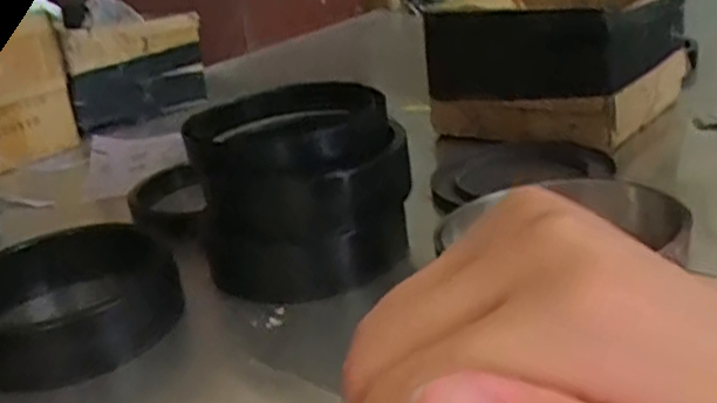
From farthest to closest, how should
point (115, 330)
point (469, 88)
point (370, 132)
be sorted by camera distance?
point (469, 88) → point (370, 132) → point (115, 330)

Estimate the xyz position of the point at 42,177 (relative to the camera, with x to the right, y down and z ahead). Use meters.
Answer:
(-0.424, -0.032, 1.020)

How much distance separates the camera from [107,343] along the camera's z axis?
1.958 ft

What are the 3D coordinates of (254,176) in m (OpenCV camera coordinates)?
(-0.089, -0.022, 0.650)

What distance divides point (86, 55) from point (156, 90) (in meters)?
0.137

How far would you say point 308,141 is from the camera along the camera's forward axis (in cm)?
64.6

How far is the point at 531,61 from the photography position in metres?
0.978

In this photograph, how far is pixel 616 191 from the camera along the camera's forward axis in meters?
0.631

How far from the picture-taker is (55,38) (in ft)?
3.602

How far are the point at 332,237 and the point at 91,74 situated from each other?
0.684 meters

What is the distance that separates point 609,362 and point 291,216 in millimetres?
515

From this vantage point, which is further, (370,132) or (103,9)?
(103,9)

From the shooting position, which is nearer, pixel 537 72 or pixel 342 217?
pixel 342 217

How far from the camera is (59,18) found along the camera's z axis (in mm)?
1105

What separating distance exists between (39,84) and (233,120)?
47.2 centimetres

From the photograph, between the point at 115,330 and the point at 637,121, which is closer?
the point at 115,330

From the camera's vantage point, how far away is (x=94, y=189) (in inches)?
39.49

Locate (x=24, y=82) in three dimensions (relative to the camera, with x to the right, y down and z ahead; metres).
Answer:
(-0.470, -0.167, 1.066)

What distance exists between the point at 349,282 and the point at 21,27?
0.710m

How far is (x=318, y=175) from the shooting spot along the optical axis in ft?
2.111

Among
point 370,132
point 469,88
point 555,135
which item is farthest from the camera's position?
point 469,88

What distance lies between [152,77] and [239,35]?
0.387 meters

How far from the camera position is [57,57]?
110.6 centimetres
